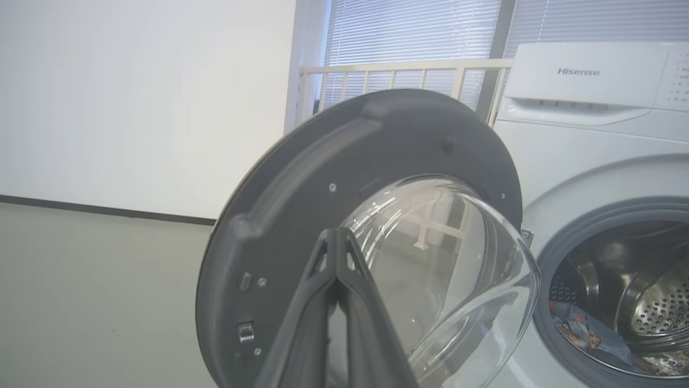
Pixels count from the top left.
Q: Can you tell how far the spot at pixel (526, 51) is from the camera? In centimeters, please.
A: That's 42.3 cm.
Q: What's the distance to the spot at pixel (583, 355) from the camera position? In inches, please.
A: The depth is 17.8 in.
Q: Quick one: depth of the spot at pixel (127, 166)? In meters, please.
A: 1.091 m from the camera.
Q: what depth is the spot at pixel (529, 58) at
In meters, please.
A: I'd estimate 0.422 m.
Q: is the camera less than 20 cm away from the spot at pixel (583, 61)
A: No
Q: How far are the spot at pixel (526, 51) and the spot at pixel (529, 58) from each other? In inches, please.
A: It's about 0.5 in.
